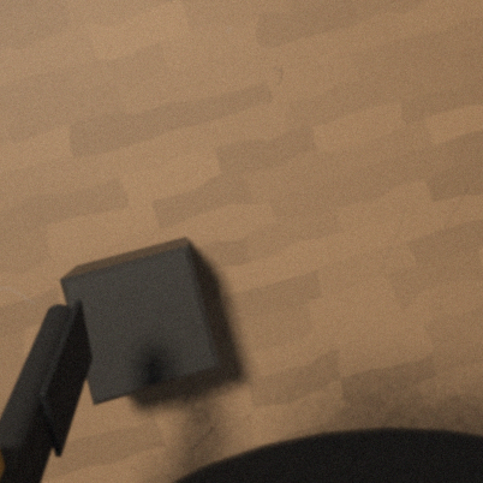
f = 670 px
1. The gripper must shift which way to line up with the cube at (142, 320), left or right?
left
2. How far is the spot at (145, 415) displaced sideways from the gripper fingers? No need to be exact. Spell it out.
left five centimetres
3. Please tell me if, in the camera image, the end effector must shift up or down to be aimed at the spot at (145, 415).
down
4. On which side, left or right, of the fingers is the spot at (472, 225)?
right
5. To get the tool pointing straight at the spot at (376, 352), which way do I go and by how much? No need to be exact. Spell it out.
right two centimetres; down six centimetres
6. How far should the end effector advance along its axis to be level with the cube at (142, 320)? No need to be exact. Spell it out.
three centimetres
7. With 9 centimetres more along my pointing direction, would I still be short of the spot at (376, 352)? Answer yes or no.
no
